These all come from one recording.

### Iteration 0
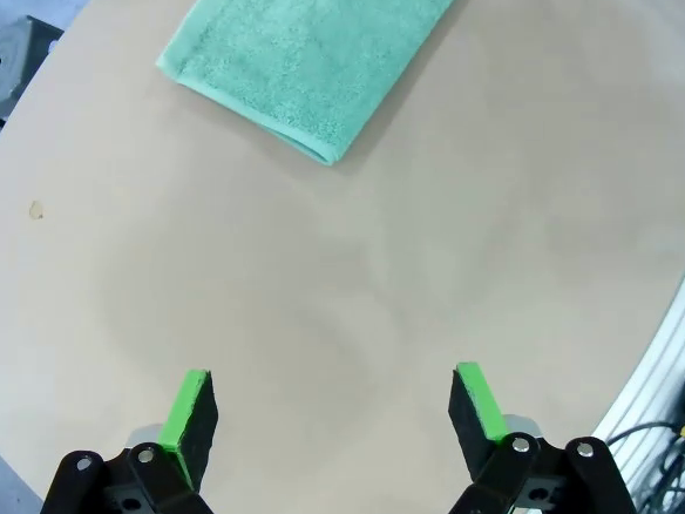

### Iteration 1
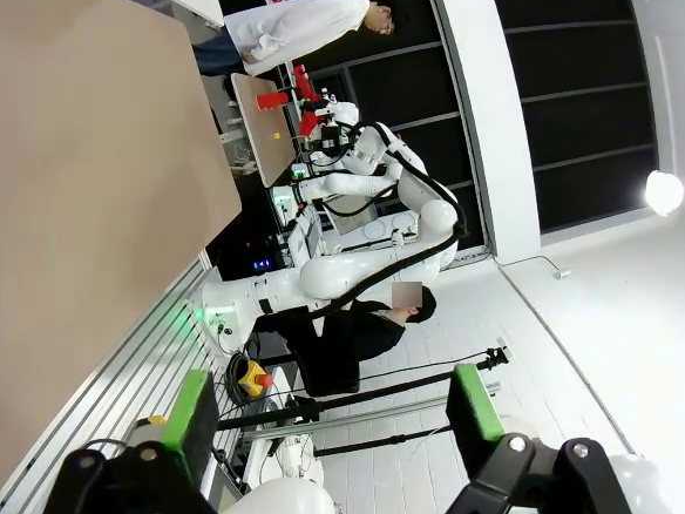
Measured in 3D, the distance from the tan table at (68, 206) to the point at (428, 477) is 253.0 centimeters.
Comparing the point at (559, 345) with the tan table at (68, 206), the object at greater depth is the point at (559, 345).
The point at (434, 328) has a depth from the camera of 390.1 centimeters.
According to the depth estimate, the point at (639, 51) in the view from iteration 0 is 29.1 centimeters from the camera.
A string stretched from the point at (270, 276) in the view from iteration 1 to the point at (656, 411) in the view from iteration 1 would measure 268.6 centimeters.
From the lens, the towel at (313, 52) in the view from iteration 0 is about 29.9 centimeters away.
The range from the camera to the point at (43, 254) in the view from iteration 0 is 30.7 centimeters.
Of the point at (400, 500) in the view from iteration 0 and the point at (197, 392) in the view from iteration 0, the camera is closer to the point at (197, 392) in the view from iteration 0.
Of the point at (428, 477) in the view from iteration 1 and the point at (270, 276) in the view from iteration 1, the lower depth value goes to the point at (270, 276) in the view from iteration 1.
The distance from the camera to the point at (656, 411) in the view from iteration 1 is 215.0 centimeters.
